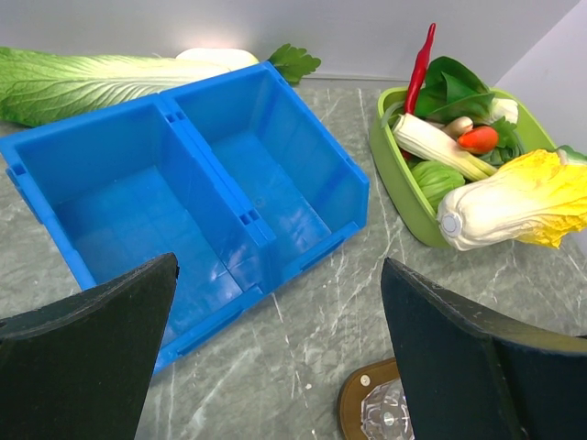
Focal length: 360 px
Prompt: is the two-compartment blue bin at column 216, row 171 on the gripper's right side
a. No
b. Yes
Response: a

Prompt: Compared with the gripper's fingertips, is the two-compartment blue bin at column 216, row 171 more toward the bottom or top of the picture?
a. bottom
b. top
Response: b

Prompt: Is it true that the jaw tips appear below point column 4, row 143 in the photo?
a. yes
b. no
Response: a

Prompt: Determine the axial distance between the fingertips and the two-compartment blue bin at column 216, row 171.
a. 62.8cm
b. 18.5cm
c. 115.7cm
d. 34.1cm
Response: b

